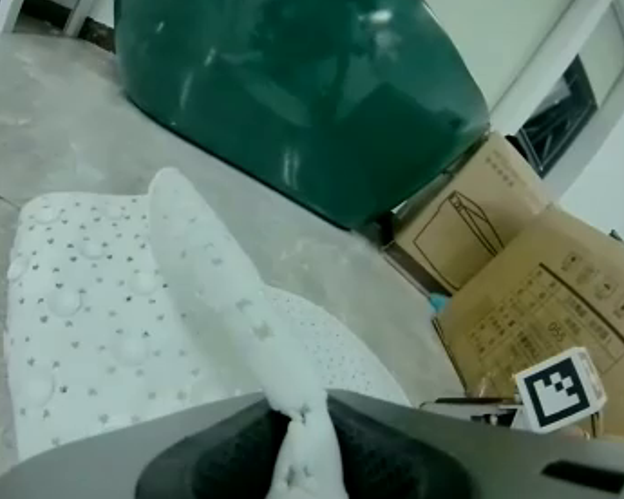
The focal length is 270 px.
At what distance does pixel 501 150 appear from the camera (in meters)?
0.72

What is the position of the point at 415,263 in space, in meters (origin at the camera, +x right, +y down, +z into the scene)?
(0.350, 0.044, 0.897)

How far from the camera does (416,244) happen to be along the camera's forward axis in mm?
882

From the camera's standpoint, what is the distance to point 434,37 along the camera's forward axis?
465mm

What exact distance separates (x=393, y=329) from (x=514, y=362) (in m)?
0.27

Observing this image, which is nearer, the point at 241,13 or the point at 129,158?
the point at 129,158

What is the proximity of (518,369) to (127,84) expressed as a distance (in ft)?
3.41

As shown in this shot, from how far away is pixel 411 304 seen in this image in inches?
28.40

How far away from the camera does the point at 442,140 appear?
660 mm

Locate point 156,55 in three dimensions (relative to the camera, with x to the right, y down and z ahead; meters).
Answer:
(-0.308, -0.400, 0.441)

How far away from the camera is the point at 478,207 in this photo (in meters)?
0.79

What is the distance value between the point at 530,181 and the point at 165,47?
1.02m

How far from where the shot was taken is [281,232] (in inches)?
20.44

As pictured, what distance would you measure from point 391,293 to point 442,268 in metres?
0.31

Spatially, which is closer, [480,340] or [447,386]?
[447,386]

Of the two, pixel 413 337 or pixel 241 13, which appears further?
pixel 413 337

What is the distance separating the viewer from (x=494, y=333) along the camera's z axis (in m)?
0.54

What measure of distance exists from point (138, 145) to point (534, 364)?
83.5cm

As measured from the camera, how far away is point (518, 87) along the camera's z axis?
122.4 centimetres

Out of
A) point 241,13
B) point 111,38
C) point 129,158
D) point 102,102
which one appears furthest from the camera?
point 111,38

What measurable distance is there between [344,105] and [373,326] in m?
0.45

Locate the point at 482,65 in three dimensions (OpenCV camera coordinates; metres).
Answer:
(0.935, -1.012, 1.219)

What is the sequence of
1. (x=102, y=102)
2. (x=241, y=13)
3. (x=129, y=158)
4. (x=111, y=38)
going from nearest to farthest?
(x=129, y=158), (x=241, y=13), (x=102, y=102), (x=111, y=38)
